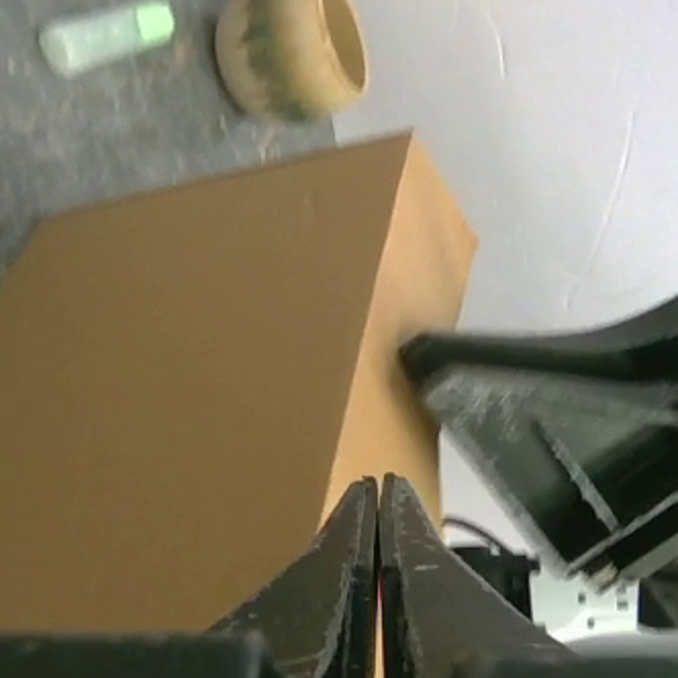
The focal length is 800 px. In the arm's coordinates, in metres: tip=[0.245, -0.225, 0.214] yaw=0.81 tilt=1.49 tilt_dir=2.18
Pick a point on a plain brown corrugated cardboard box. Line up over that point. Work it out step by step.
Plain brown corrugated cardboard box: pixel (172, 386)
Where the gripper would land: left of the image
Gap right in the image ≈ 0.046 m
Gap up in the image ≈ 0.059 m
Image right, in the arm's axes = (cos(yaw), sin(yaw)) = (cos(0.81), sin(0.81)) = (0.689, 0.724)
Image up, in the arm's axes = (-sin(yaw), cos(yaw)) = (-0.724, 0.689)
Move = gap right × image right + gap up × image up = 0.046 × (0.689, 0.724) + 0.059 × (-0.724, 0.689) = (-0.011, 0.074) m
New position = tip + move = (0.245, -0.225) + (-0.011, 0.074) = (0.234, -0.151) m
Distance to move = √((-0.011)² + 0.074²) = 0.075 m
Lined up before moving (within 0.02 m)? 0.075 ≥ 0.02, so no
